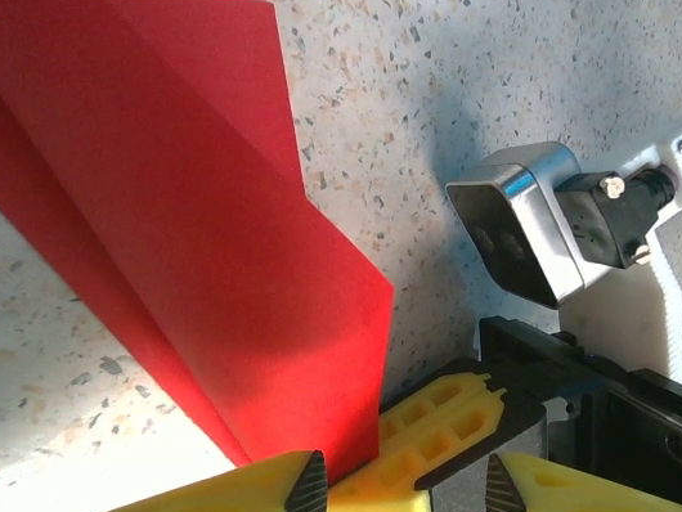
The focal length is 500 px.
* **sensor-to-red paper at x=143, y=157 distance:** 10.1 cm.
* **the red paper at x=143, y=157 left/right from fingers:** Left: 5.4 cm.
